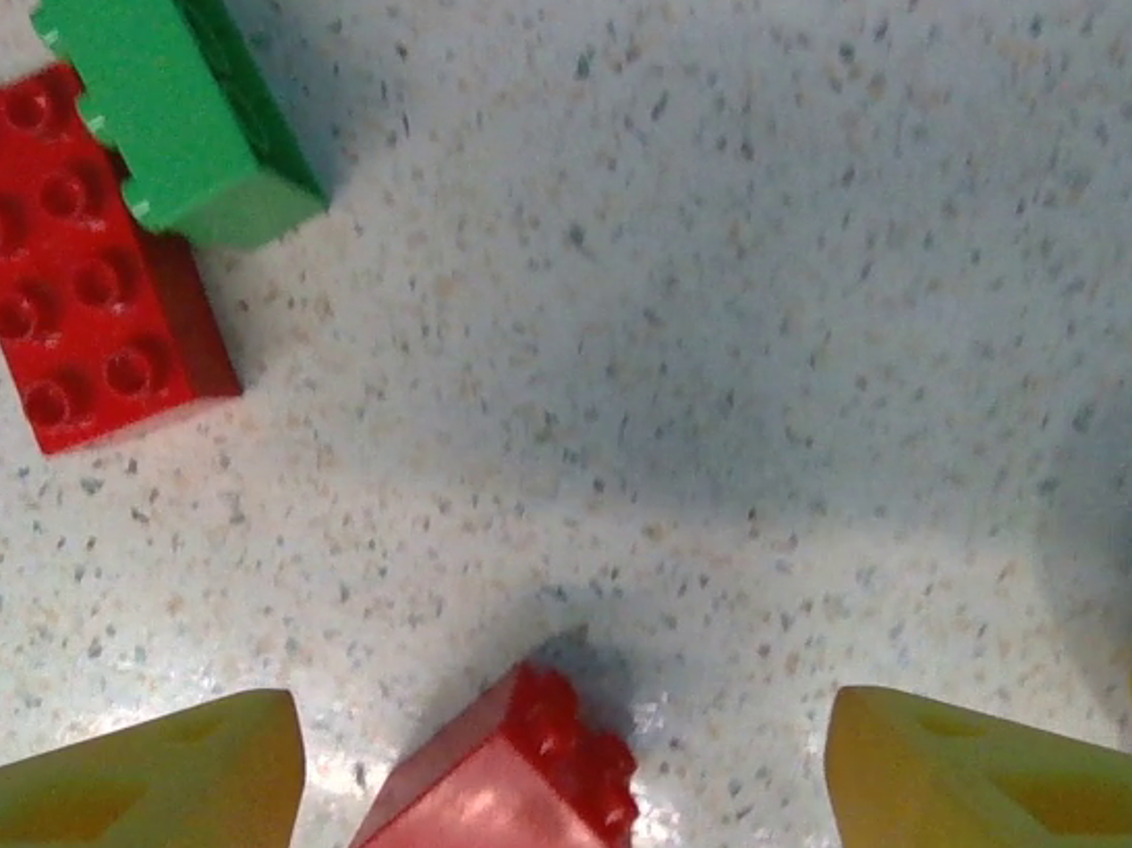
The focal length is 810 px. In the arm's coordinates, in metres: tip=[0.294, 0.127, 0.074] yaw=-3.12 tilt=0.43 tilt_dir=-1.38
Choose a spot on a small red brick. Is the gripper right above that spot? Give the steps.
Small red brick: at (496, 811)
Spot straight below the gripper: (587, 596)
Offset right in the picture ~ -0.014 m
Offset up in the picture ~ -0.028 m
Picture right, in the arm's axes = (cos(yaw), sin(yaw)) = (cos(-3.12), sin(-3.12)) = (-1.000, -0.022)
Picture up, in the arm's axes = (-sin(yaw), cos(yaw)) = (0.022, -1.000)
Move = offset right * picture right + offset up * picture up = -0.014 * (-1.000, -0.022) + (-0.028) * (0.022, -1.000) = (0.013, 0.028) m
Target = tip + move = (0.294, 0.127) + (0.013, 0.028) = (0.307, 0.155) m
Distance to move = sqrt(0.013**2 + 0.028**2) = 0.031 m
Lined up (within 0.02 m)? 0.031 >= 0.02, so no
